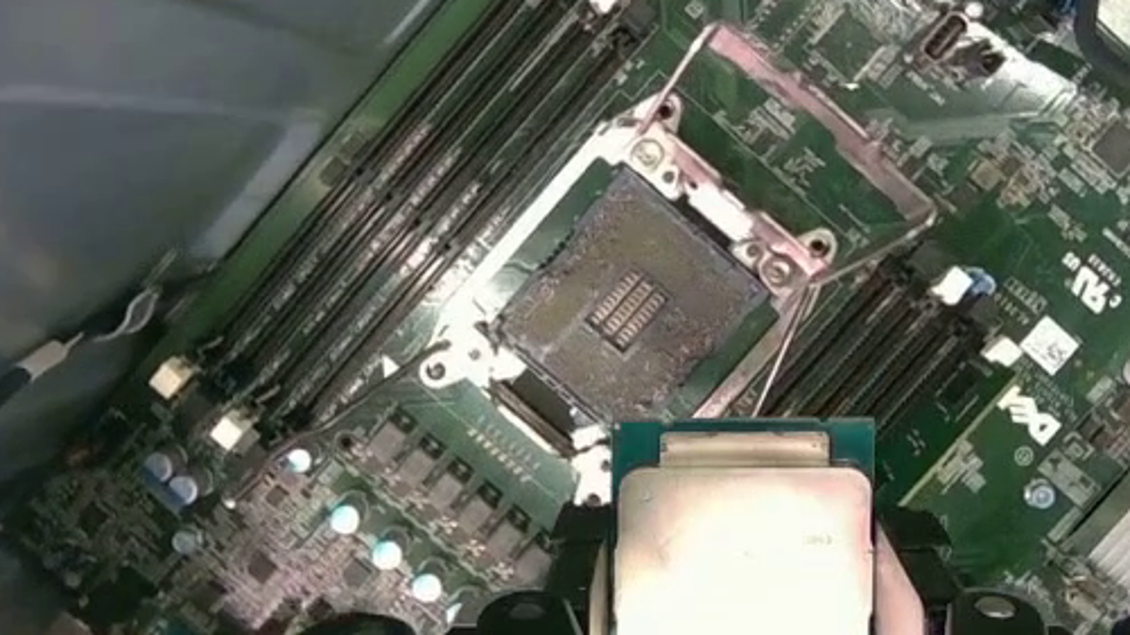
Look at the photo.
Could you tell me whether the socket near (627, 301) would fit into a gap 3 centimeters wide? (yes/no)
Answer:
No.
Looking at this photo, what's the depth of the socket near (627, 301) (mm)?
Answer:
It's 243 millimeters away.
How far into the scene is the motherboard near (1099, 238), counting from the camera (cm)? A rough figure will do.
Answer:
That's 25 centimeters.
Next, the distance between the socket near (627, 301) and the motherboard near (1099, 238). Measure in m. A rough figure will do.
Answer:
Looks like 0.13 meters.
